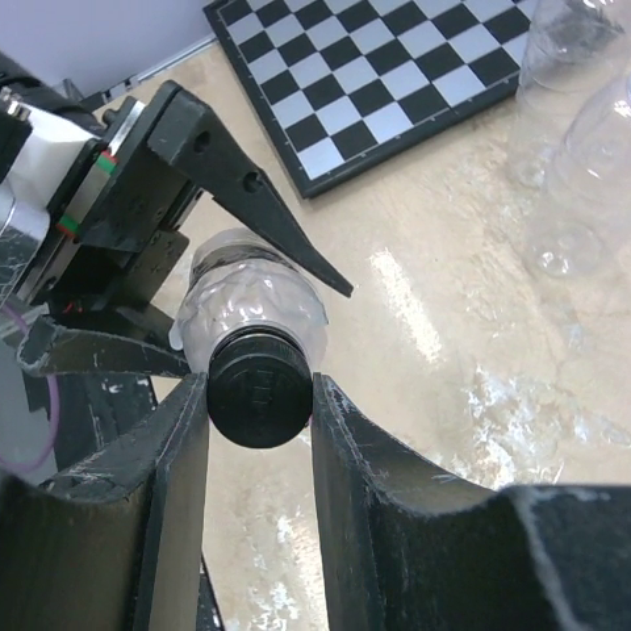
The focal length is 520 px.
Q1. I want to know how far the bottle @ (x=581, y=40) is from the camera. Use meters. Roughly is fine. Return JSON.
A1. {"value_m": 0.31}

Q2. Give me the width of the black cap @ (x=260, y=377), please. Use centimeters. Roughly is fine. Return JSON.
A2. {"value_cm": 3}

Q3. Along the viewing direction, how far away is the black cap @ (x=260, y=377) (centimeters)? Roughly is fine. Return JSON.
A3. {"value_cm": 14}

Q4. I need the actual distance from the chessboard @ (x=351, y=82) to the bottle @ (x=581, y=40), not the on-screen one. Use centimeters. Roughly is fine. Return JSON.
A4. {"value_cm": 24}

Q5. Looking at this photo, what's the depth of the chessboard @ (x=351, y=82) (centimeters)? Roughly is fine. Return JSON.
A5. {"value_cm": 51}

